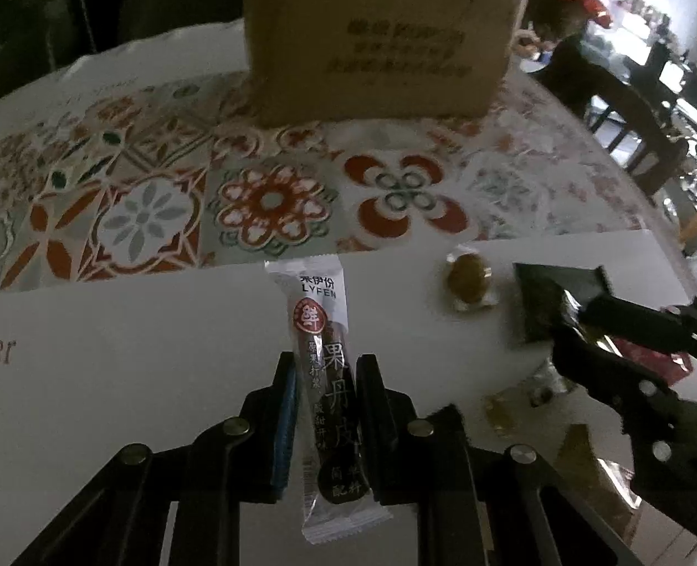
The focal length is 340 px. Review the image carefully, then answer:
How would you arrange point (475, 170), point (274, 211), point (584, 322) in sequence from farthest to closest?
point (475, 170) > point (274, 211) > point (584, 322)

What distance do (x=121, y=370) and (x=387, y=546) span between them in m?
0.151

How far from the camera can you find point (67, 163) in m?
0.227

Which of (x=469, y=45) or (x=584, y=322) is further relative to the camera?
(x=469, y=45)

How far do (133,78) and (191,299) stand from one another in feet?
1.247

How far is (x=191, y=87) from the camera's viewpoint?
302 millimetres

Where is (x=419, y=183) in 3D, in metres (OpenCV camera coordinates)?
(0.051, -0.071, 0.234)

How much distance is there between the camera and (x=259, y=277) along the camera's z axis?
0.179 meters

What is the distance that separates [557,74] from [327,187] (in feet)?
2.097

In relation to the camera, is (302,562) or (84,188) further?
(84,188)

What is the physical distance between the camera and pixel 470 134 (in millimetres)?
284

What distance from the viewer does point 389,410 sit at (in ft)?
0.293

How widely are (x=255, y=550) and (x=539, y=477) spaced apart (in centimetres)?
11.5

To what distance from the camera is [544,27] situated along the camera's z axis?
1.658 metres

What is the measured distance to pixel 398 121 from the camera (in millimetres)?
279

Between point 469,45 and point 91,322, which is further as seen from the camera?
point 469,45

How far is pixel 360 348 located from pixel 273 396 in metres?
0.074

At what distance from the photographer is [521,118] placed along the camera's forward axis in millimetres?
324

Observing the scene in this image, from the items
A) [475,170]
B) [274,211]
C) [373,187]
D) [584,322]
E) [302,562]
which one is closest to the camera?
[302,562]

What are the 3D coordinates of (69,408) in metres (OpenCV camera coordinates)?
(-0.143, 0.067, 0.124)

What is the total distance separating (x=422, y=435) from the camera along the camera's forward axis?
76 millimetres

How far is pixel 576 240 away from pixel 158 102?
1.367 feet

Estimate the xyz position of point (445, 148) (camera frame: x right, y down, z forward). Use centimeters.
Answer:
(8.3, -11.2, 26.4)
